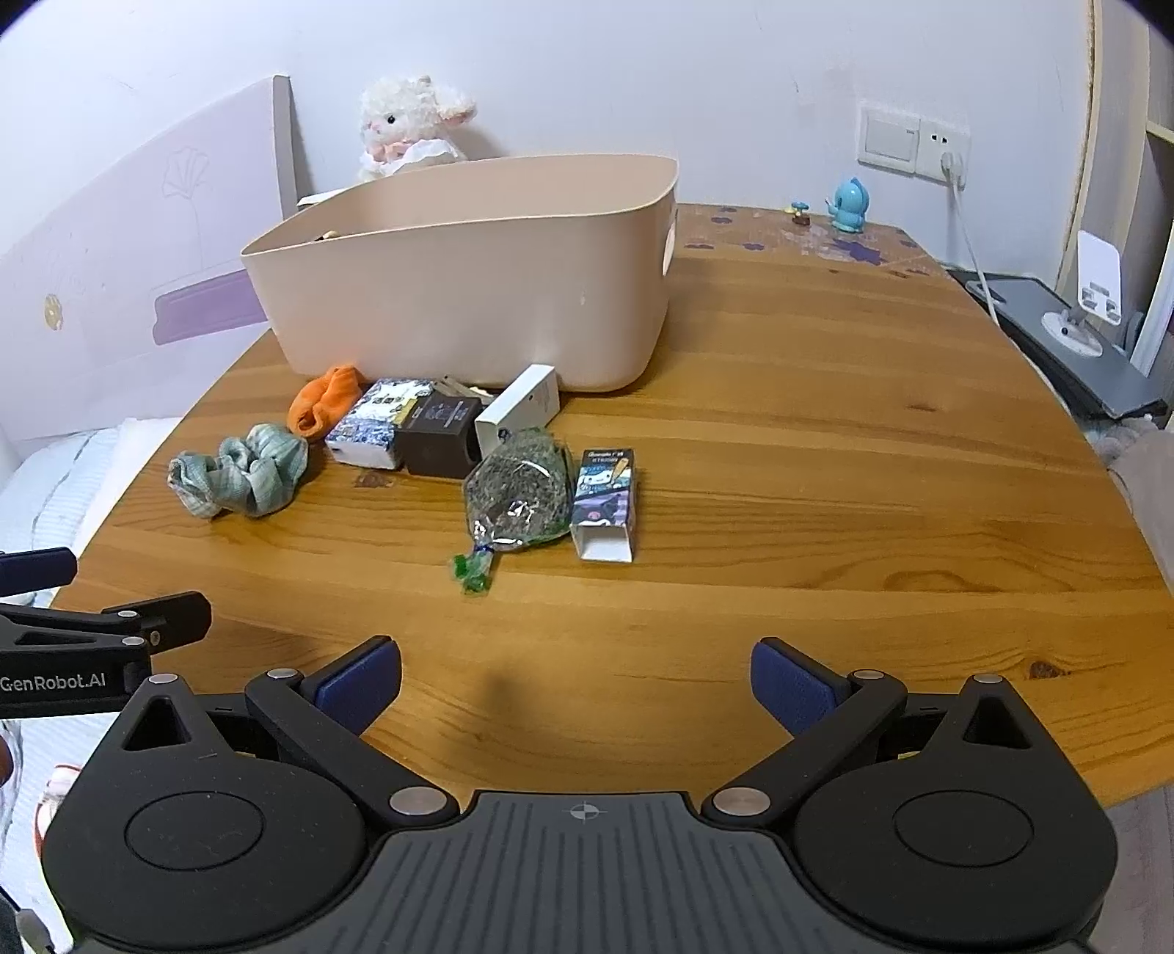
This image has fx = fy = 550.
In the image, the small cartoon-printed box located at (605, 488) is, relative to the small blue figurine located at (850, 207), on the left.
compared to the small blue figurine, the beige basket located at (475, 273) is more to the left in this shot.
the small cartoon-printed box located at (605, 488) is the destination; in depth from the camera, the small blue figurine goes closer
